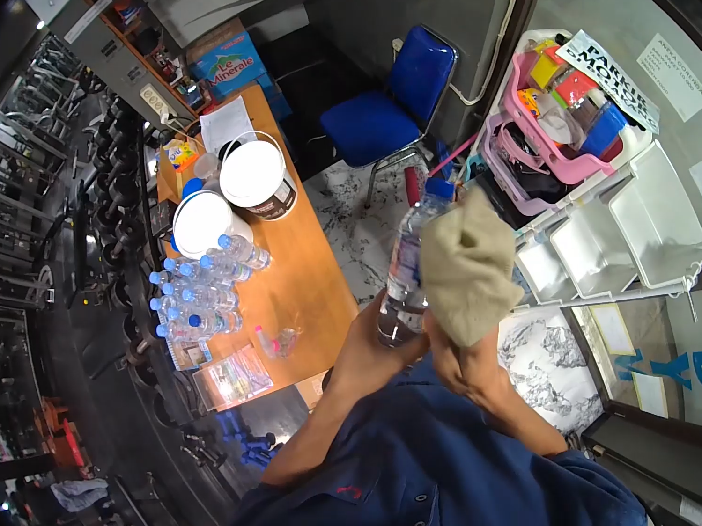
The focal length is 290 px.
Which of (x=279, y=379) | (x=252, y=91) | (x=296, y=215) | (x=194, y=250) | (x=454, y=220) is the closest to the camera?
(x=454, y=220)

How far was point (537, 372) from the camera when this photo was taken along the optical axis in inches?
57.19

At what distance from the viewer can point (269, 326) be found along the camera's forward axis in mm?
884

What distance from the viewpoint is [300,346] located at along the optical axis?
83.3 centimetres

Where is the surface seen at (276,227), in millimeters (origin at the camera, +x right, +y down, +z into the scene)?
(-247, -116, 926)

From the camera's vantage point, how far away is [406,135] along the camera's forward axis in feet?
4.371

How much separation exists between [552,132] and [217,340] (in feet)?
3.840

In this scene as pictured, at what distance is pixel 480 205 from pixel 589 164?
544mm

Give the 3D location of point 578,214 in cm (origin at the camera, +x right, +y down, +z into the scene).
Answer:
(84.6, -19.0, 82.7)

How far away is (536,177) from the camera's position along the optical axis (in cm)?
82.6

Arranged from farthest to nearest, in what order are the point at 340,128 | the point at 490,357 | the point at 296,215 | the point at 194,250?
the point at 340,128 → the point at 296,215 → the point at 194,250 → the point at 490,357

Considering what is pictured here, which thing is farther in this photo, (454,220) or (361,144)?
(361,144)

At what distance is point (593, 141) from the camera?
43.2cm

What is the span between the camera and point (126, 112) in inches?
42.25

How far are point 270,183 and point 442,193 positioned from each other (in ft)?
1.962

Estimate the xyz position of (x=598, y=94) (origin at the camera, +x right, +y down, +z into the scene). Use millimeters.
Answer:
(512, -369, 359)

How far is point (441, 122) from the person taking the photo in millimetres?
1469

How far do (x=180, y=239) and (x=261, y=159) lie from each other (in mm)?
331

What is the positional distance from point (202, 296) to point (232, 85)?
1.435m

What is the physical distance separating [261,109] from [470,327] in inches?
47.71

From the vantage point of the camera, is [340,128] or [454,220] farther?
[340,128]

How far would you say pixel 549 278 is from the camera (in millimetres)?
1139

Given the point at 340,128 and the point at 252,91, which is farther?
the point at 340,128
